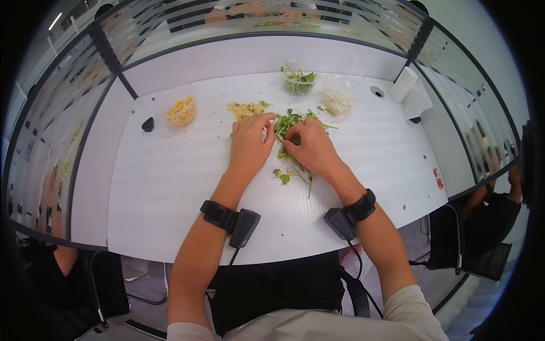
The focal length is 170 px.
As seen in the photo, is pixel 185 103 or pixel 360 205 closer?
pixel 360 205

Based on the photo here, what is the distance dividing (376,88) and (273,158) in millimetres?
456

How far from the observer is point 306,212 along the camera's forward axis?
1.062 feet

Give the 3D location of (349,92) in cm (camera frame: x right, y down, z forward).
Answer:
(24.3, -21.5, 45.0)

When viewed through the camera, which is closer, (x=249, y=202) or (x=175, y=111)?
(x=249, y=202)

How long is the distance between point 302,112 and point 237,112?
16.2 centimetres

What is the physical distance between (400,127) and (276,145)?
0.385 m

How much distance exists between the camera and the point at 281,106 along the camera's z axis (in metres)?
0.426

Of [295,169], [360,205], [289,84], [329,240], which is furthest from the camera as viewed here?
[289,84]

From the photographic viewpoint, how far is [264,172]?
0.354 metres

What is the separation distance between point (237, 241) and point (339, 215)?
0.181 meters

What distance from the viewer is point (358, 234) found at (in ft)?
0.938

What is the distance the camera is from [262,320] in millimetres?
280

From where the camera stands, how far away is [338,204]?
0.311 meters

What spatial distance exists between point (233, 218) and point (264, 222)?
64 millimetres

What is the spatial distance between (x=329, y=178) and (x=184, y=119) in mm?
340

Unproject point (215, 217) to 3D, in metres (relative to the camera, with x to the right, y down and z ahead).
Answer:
(-0.086, 0.087, 0.266)

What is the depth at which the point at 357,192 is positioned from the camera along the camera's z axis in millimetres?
269

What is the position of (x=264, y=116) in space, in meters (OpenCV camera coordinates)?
(-0.007, -0.089, 0.315)

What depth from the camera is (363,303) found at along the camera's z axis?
312 mm

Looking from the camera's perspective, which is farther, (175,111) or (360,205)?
(175,111)

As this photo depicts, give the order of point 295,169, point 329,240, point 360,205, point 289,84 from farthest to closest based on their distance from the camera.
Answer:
point 289,84, point 295,169, point 329,240, point 360,205

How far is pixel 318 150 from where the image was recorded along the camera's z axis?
29.5 cm
